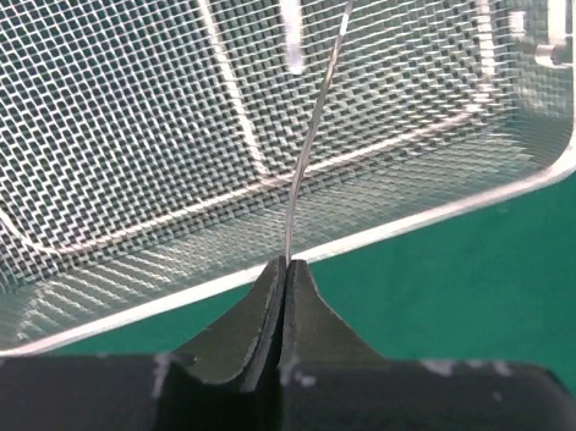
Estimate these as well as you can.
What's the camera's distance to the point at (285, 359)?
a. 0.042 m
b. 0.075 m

b

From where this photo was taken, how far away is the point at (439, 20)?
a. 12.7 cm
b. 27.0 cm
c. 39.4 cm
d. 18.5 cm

b

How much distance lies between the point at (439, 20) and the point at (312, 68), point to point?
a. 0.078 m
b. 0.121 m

a

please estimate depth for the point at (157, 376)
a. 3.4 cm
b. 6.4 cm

a

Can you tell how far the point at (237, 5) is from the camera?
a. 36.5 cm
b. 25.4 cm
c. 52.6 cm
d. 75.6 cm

b

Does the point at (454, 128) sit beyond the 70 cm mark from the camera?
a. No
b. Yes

a

